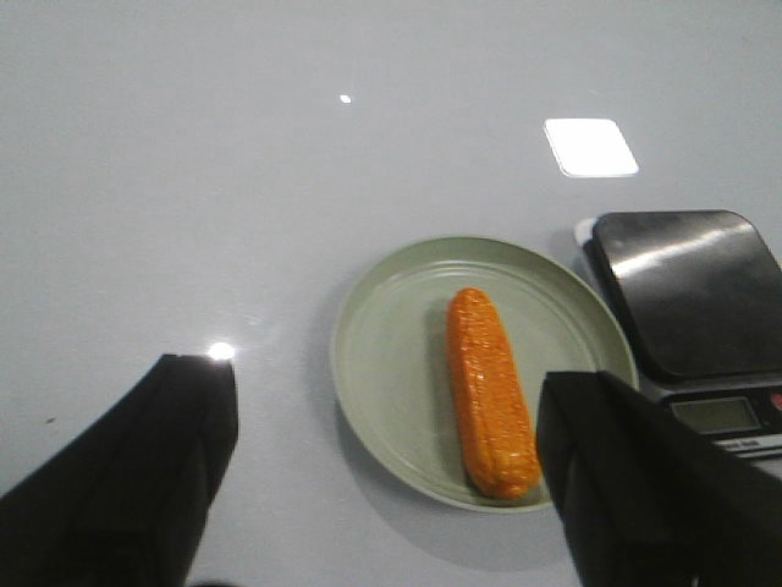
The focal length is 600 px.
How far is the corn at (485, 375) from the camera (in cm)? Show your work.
Real size ≈ 13.1 cm
Endpoints: (469, 287), (508, 499)
Apparent size = sqrt((508 - 469)^2 + (499 - 287)^2) = 216 px
Distance from the camera = focal length * real size / apparent size = 600 * 13.1 / 216 = 36.4 cm
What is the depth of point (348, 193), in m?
0.489
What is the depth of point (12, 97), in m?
0.510
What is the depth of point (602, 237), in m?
0.440
